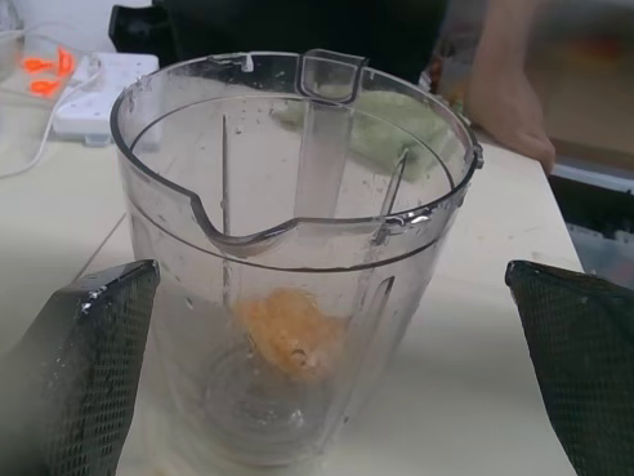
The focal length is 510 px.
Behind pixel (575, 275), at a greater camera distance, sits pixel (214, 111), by 13 centimetres.
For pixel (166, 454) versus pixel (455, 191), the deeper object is pixel (166, 454).
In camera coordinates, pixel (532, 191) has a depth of 54 centimetres.
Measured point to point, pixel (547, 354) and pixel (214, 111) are 17 centimetres apart.
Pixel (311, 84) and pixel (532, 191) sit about 39 centimetres from each other.
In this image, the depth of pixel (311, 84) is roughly 22 centimetres.
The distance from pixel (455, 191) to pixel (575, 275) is 7 centimetres.
